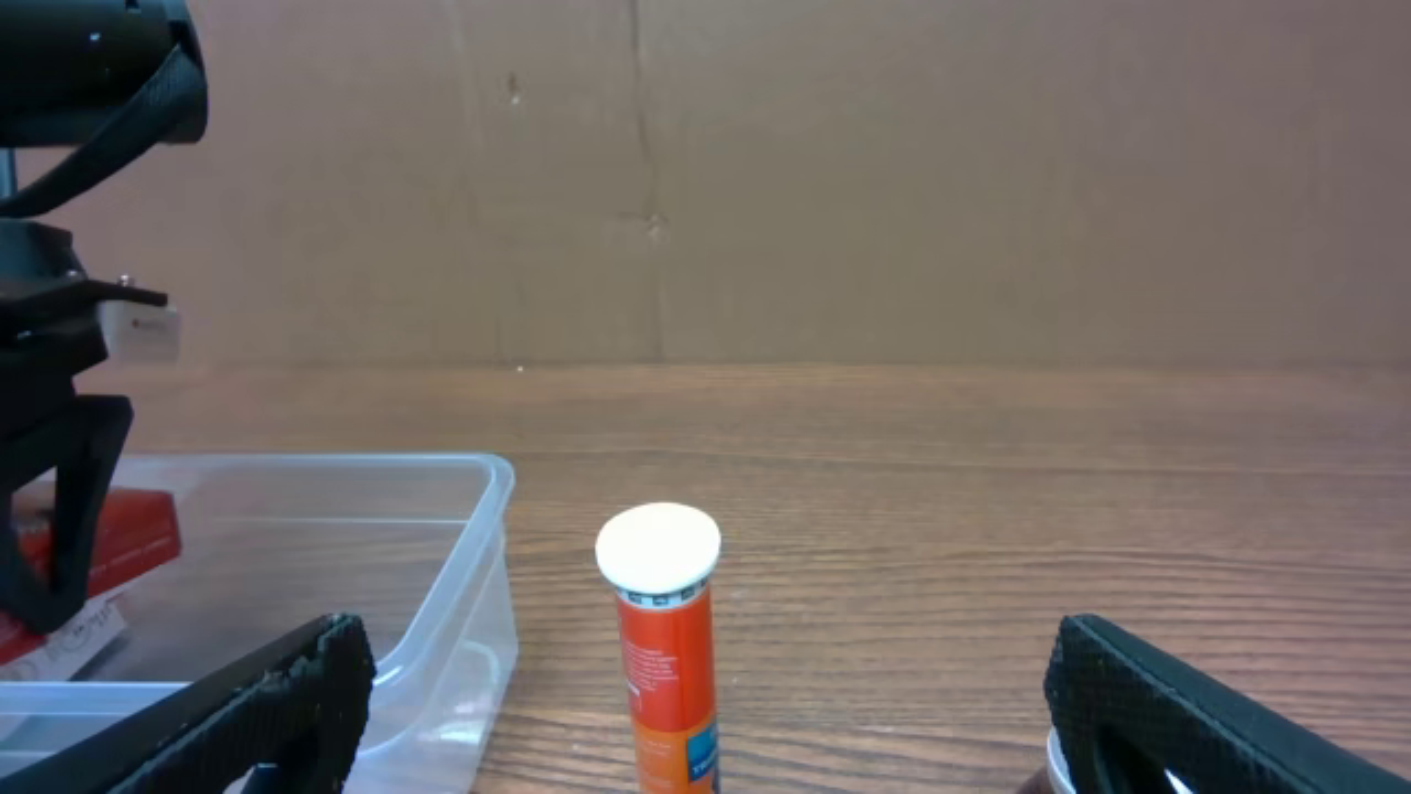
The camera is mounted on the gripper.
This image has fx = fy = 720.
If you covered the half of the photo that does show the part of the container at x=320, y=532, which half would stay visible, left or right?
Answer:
Right
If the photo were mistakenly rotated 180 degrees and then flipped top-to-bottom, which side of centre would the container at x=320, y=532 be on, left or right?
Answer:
Right
